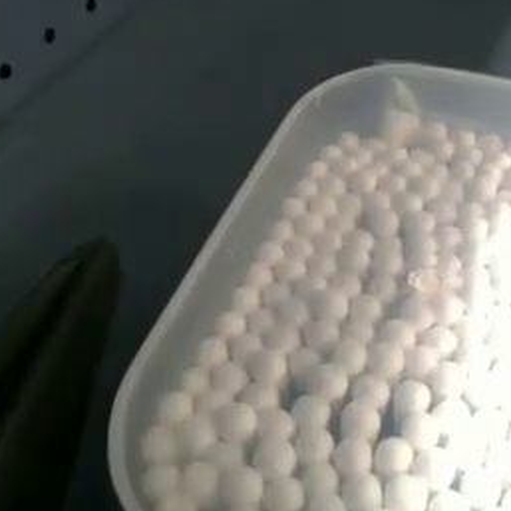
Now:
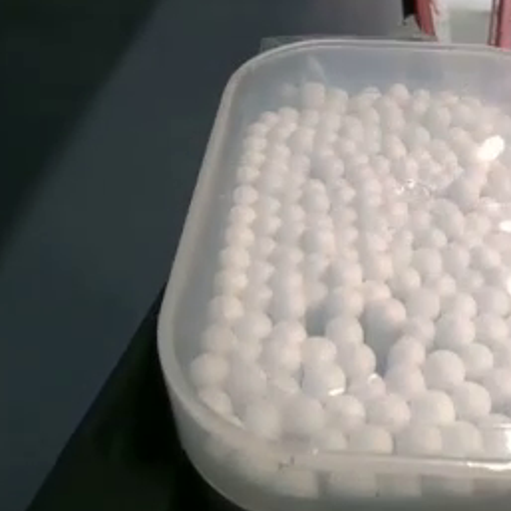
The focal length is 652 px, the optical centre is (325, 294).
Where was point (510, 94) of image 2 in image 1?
moved
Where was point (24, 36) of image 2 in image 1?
out of view
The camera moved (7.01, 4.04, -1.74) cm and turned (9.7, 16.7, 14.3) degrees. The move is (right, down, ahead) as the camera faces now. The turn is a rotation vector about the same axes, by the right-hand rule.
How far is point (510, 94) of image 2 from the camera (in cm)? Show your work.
Match in image 1: it moved, so can't triangulate
Depth ~ 14.3 cm
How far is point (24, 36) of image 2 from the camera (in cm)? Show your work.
Match in image 1: out of view, so can't triangulate
Depth ~ 31.4 cm
